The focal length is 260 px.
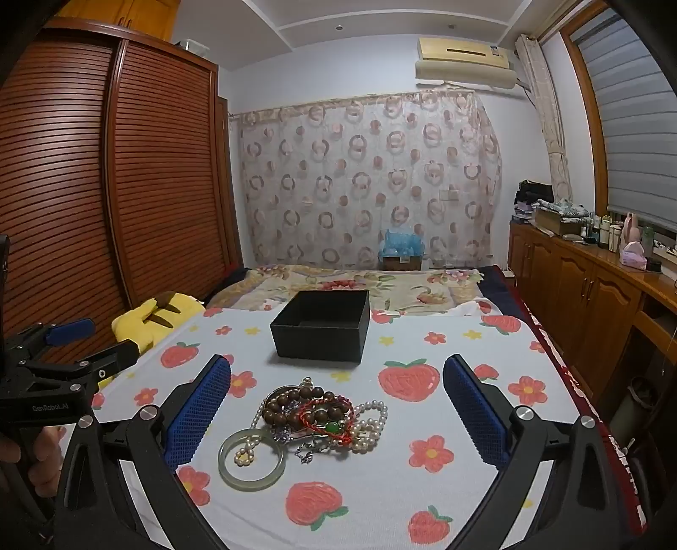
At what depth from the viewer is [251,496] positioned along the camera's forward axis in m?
0.17

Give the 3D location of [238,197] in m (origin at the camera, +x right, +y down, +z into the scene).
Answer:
(-0.952, -0.845, 2.294)

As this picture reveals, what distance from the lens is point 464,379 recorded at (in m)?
0.09

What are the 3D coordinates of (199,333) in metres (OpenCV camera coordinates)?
(-0.274, 0.095, 0.463)

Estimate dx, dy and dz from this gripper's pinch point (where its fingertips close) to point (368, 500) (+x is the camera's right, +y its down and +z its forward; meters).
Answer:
(0.026, 0.146, 0.035)

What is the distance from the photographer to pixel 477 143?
1.69 m

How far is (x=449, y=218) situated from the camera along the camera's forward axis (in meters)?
1.99

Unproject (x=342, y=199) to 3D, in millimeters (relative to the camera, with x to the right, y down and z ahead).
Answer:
(46, -734, 2137)

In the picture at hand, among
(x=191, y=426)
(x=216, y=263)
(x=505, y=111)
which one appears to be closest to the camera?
(x=191, y=426)

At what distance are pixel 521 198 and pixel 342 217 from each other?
1.58 meters

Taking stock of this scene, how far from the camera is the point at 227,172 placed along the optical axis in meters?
2.06

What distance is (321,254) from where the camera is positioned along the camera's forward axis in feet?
7.70

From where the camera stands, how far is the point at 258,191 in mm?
2244

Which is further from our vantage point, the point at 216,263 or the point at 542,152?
the point at 542,152

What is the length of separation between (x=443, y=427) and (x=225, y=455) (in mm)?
231

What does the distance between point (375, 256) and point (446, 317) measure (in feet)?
6.08

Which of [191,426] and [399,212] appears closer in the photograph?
[191,426]

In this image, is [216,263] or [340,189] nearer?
[216,263]

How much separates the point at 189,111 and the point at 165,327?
1.09 metres

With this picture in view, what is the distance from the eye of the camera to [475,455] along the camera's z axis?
186 mm

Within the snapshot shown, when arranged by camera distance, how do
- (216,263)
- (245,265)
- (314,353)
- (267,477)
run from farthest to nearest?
(245,265) > (216,263) > (314,353) > (267,477)

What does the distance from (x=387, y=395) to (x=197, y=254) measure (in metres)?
1.22

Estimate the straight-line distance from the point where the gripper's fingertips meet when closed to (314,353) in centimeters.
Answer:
24.2

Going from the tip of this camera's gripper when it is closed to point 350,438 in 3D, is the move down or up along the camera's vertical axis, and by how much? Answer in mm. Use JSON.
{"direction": "down", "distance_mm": 107}

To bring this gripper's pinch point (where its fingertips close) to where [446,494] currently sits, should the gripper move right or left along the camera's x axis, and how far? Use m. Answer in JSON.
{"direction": "right", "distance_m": 0.093}

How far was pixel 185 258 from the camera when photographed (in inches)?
43.47

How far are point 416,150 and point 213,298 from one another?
6.062 feet
